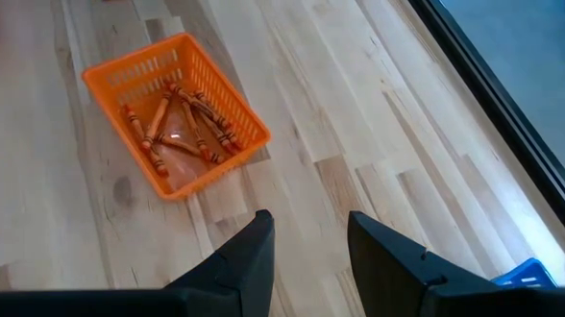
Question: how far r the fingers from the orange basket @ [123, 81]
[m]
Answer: approx. 0.290 m

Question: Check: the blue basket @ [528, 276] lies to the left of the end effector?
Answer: nope

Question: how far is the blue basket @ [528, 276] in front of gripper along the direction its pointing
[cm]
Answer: approx. 14.2 cm

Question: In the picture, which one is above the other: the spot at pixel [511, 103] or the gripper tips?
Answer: the spot at pixel [511, 103]

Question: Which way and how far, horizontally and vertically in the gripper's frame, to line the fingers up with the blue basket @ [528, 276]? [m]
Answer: 0.218 m right, then 0.140 m down

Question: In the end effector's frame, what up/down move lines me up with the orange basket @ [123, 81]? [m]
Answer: 0.031 m up

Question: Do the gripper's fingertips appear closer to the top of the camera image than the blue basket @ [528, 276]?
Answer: yep

